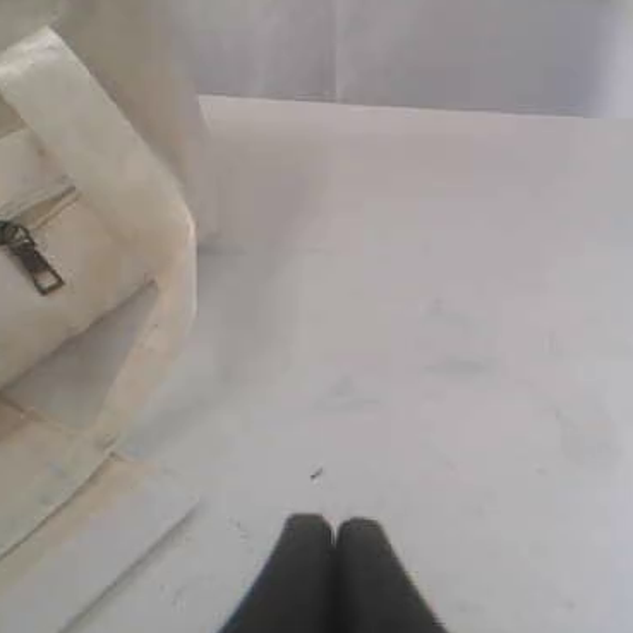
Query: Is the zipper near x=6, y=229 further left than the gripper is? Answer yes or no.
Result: Yes.
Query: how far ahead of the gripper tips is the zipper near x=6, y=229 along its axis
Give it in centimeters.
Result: 23.3 cm.
